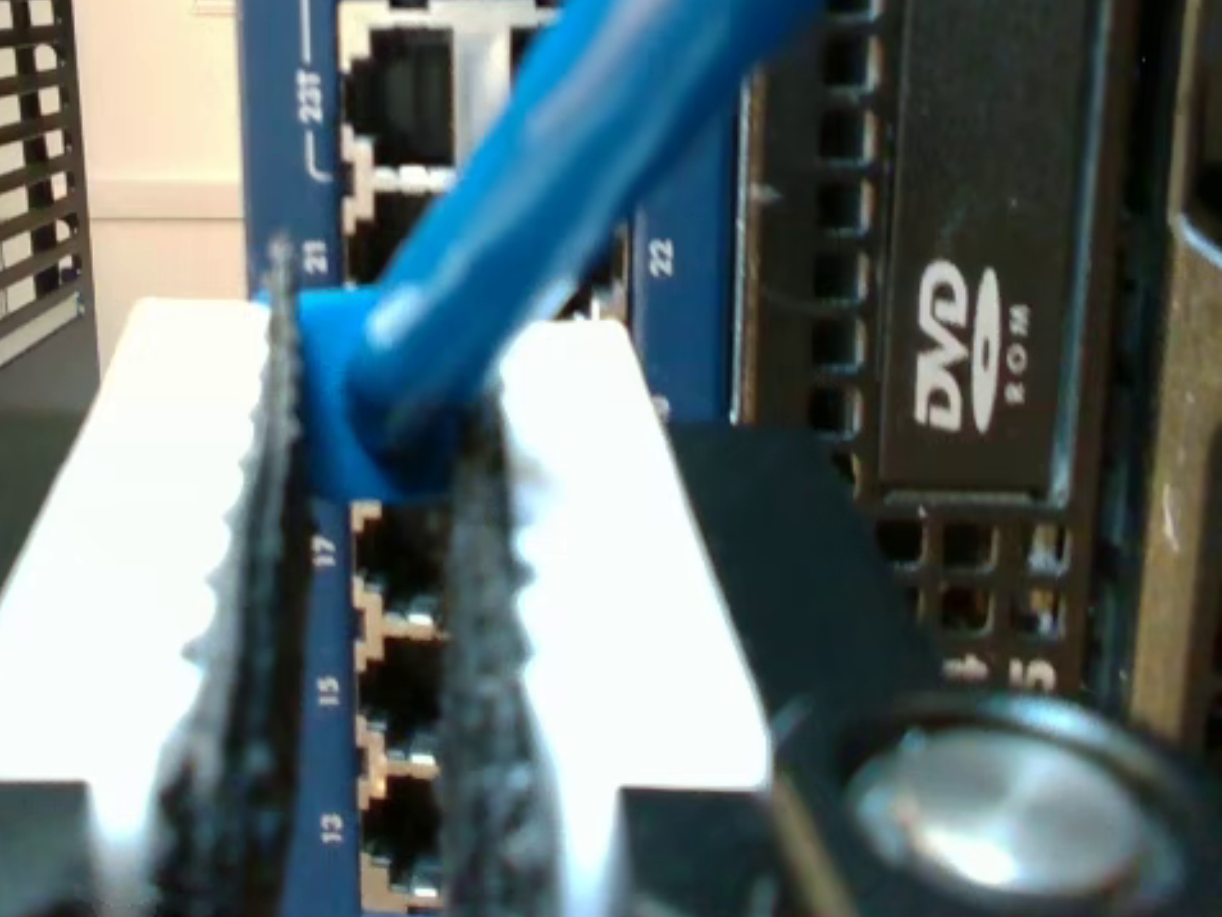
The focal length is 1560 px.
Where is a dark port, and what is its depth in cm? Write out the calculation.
Pixel: (398, 90)
Edge pixels: (398, 29), (398, 165)
Apparent size = 165 − 29 = 136 px
Physical size ≈ 1.2 cm
Depth = focal length × physical size ÷ apparent size = 1560 × 1.2 ÷ 136 = 13.8 cm
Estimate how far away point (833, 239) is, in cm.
12.4
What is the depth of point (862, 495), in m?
0.13
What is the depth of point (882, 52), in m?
0.12
